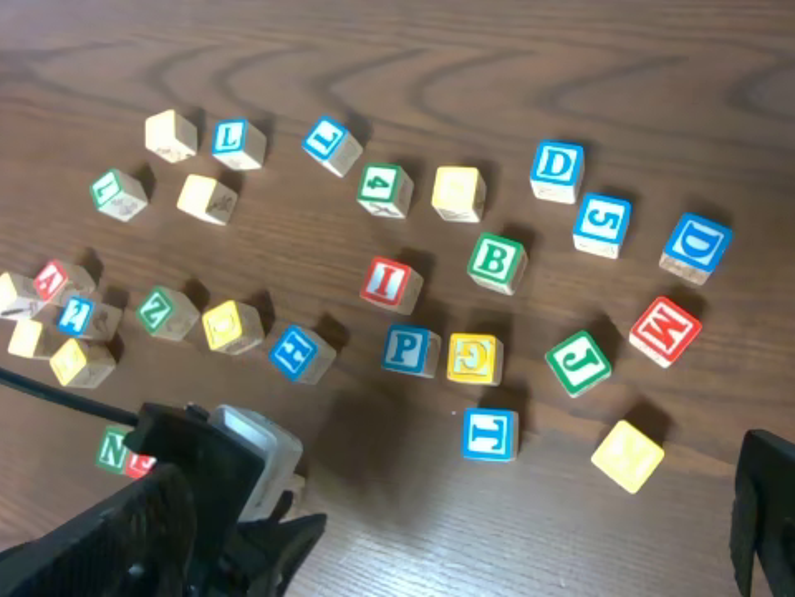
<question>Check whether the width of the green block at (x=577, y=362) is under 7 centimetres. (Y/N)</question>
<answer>Y</answer>
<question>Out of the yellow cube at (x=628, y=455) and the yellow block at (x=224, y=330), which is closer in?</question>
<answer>Closer: the yellow cube</answer>
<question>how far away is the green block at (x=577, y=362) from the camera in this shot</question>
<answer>I'd estimate 32.6 centimetres.</answer>
